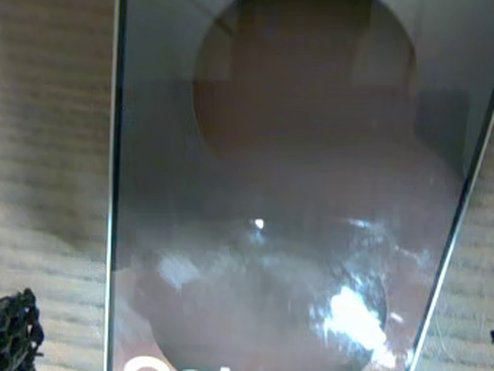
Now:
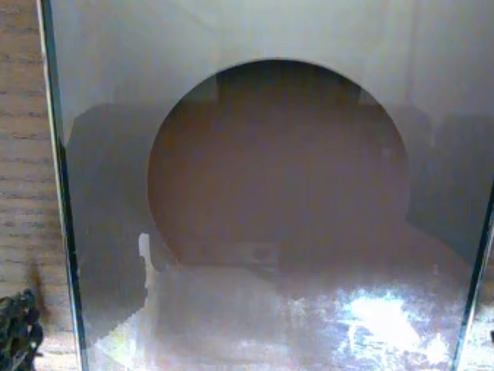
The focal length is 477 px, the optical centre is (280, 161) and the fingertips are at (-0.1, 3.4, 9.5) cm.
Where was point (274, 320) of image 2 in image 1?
[288, 216]
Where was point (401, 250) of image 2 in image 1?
[402, 161]
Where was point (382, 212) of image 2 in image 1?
[391, 121]
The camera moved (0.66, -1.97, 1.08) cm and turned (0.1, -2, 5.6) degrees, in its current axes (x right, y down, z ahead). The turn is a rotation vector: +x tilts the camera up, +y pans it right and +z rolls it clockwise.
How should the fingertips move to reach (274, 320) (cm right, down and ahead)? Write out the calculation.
Match in image 1: (288, 216)
Lens distortion: small
Without the rotation = (288, 216) rotated by (-0.1, 2, -5.6) degrees = (310, 215)
Parallax in y = 215 - 320 = -105 px
Pixels from centre = 215 - 161 = 54 px
Depth = (focal length * move down - pixels from centre * move ahead) / parallax = (477 * (-1.97) - 54 * 1.08) / (-105) = (-939.69 - 58.32) / (-105) = -998.01 / (-105) = 9.5 cm
Right of the camera = (x - centre x) * depth / focal length = (274 - 280) * 9.5 / 477 = -0.1 cm
Down from the camera = (y - centre y) * depth / focal length = (320 - 161) * 9.5 / 477 = 3.2 cm
From the fingertips = (right, down, depth) - fingertips = (-0.1, 3.2, 9.5) - (-0.1, 3.4, 9.5) = (0.0, -0.2, 0.0) cm
Between the fingers? yes
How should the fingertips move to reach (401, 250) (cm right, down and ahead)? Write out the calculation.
Match in image 1: (402, 161)
Lens distortion: small
Without the rotation = (402, 161) rotated by (-0.1, 2, -5.6) degrees = (419, 149)
Parallax in y = 149 - 250 = -101 px
Pixels from centre = 149 - 161 = -12 px
Depth = (focal length * move down - pixels from centre * move ahead) / parallax = (477 * (-1.97) - (-12) * 1.08) / (-101) = (-939.69 - (-12.96)) / (-101) = -926.73 / (-101) = 9.2 cm
Right of the camera = (x - centre x) * depth / focal length = (401 - 280) * 9.2 / 477 = 2.3 cm
Down from the camera = (y - centre y) * depth / focal length = (250 - 161) * 9.2 / 477 = 1.7 cm
From the fingertips = (right, down, depth) - fingertips = (2.3, 1.7, 9.2) - (-0.1, 3.4, 9.5) = (2.4, -1.7, -0.3) cm
Between the fingers? maybe
